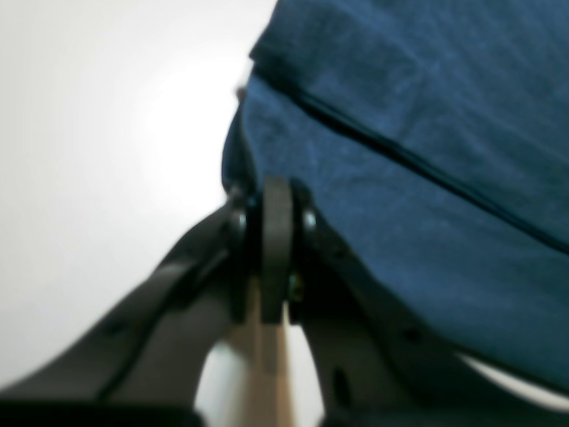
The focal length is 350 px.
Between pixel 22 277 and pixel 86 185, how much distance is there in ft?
0.108

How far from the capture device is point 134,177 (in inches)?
4.42

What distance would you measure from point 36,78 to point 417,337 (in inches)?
5.30

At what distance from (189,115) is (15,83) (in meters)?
0.057

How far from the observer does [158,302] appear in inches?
2.59

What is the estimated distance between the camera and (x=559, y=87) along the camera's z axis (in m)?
0.201

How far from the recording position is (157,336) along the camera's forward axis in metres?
0.062

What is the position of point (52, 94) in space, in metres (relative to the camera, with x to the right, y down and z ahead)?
(-0.077, -0.040, 0.110)

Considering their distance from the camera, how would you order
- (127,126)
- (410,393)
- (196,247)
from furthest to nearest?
(127,126) → (196,247) → (410,393)

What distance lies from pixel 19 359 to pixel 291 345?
82mm

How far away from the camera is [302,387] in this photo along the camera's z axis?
0.118 metres

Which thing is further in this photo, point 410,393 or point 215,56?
point 215,56

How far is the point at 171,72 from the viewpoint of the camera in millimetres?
125

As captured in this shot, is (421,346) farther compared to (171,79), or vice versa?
(171,79)

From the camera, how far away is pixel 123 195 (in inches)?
4.32

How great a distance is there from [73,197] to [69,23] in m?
0.064

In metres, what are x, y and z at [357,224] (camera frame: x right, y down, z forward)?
(0.030, 0.005, 0.145)

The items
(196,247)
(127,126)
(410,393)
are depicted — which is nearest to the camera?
(410,393)

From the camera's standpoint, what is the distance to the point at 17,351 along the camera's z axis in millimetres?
91

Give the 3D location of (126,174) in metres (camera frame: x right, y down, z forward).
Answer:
(-0.053, -0.013, 0.112)

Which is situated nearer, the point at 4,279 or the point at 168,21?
the point at 4,279

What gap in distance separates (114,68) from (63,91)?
0.062 ft

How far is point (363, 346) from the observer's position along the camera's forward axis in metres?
0.068
